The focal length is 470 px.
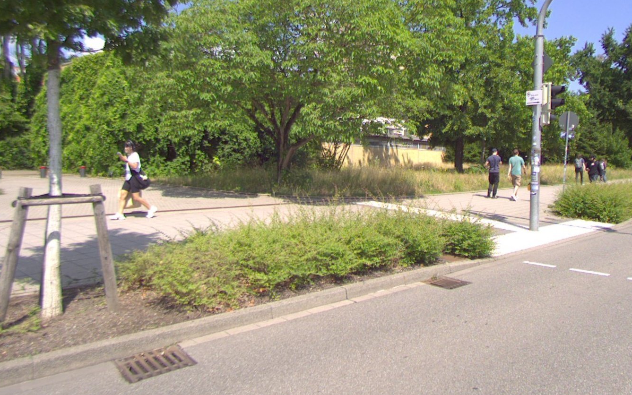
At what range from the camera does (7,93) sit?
101 feet

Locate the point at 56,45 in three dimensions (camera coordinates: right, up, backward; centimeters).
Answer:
(-227, 129, -418)

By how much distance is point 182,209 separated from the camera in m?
11.4

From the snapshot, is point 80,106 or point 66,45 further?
point 80,106

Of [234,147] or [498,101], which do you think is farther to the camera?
[498,101]

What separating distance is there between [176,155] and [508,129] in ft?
54.2

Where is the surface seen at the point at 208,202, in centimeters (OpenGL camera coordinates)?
(-287, -12, -1289)

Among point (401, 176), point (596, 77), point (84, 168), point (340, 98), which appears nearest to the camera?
point (340, 98)

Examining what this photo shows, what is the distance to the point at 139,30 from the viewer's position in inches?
169

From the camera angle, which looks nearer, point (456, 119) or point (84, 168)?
point (84, 168)

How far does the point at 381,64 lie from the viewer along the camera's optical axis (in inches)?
457

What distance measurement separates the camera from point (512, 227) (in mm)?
10309

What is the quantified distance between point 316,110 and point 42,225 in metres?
6.41

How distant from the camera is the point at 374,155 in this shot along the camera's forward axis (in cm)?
3651

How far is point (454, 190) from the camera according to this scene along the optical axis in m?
18.3

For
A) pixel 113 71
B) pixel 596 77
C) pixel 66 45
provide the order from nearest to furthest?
pixel 66 45, pixel 113 71, pixel 596 77

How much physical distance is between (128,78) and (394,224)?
486 inches

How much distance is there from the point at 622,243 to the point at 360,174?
456 inches

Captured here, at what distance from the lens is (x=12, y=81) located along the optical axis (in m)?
31.3

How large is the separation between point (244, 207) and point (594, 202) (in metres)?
9.25

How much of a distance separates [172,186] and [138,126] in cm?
461

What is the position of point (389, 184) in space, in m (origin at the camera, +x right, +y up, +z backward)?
(2.67, 0.44, -16.94)

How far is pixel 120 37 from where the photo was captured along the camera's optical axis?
430 centimetres
